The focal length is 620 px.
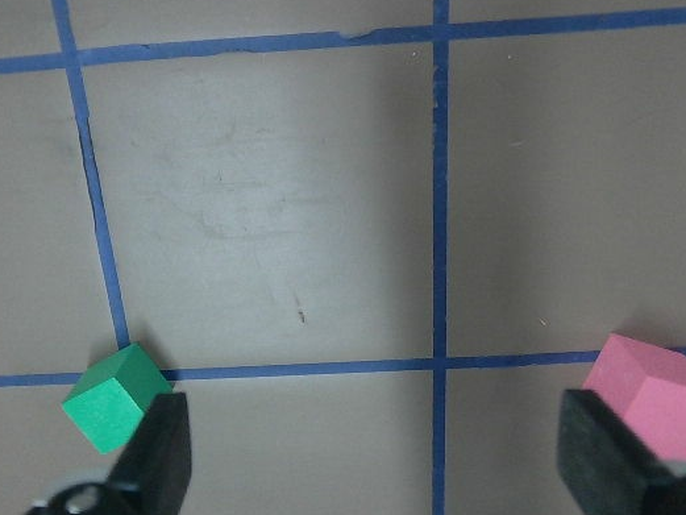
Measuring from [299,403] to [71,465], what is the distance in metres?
0.20

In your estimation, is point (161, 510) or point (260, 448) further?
point (260, 448)

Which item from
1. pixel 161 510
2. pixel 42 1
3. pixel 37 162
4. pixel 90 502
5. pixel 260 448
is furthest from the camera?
pixel 260 448

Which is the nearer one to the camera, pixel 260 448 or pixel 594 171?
pixel 594 171

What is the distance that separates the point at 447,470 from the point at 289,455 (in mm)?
131

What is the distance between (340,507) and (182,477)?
42.5cm

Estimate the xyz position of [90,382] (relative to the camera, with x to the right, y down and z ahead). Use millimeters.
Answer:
(-182, 90, 441)

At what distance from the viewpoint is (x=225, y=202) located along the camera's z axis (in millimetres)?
434

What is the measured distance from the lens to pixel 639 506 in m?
0.11

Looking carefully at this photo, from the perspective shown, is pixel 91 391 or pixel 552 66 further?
pixel 91 391

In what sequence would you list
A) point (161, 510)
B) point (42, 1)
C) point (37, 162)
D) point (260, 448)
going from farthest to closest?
point (260, 448) → point (37, 162) → point (42, 1) → point (161, 510)

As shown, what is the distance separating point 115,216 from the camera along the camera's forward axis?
17.25 inches

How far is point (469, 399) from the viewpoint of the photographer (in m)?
0.49

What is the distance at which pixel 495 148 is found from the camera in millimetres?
419

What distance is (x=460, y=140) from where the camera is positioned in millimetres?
417

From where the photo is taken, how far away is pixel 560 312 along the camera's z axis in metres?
0.46

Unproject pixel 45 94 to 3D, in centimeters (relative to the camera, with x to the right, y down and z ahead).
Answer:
(-20.0, -11.0, 40.9)

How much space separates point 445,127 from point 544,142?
0.07m

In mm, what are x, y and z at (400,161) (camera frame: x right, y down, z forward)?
(40, -66, 423)

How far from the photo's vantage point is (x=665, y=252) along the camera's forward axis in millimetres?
443

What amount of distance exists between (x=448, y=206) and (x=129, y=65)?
0.771 feet

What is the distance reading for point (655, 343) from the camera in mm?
468

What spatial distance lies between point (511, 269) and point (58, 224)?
32.9cm
